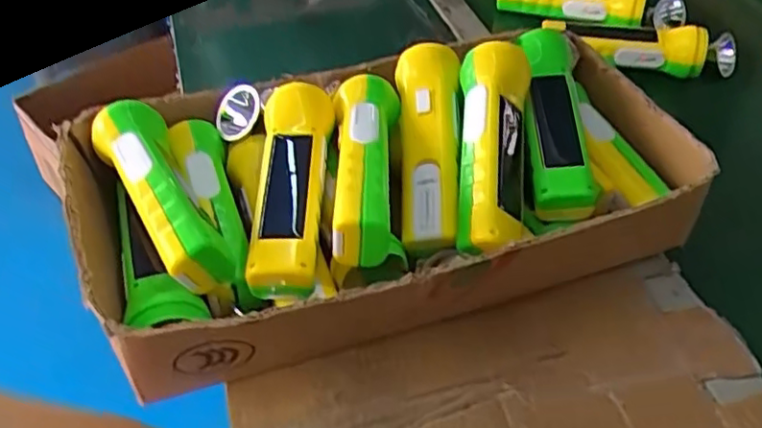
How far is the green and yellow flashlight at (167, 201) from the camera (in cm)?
45.1
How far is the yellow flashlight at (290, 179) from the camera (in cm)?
46.1
